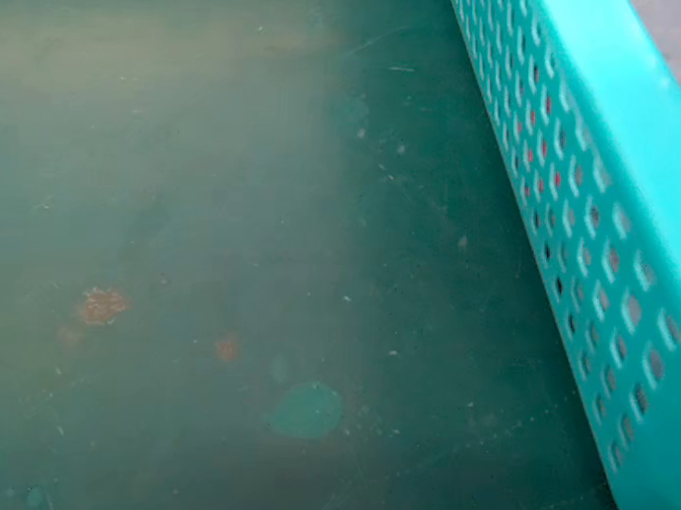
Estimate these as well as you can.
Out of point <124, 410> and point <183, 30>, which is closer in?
Point <124, 410>

